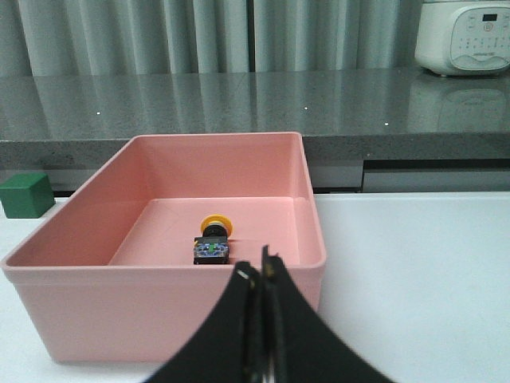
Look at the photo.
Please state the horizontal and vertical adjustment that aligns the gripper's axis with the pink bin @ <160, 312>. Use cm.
It's 7 centimeters to the left and 13 centimeters down.

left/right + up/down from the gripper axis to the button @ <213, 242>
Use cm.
The alignment correction needed for the button @ <213, 242> in the end effector's frame is 5 centimeters to the left and 14 centimeters down.

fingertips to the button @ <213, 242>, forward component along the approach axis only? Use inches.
11 inches.

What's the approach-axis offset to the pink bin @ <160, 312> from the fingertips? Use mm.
Looks like 150 millimeters.

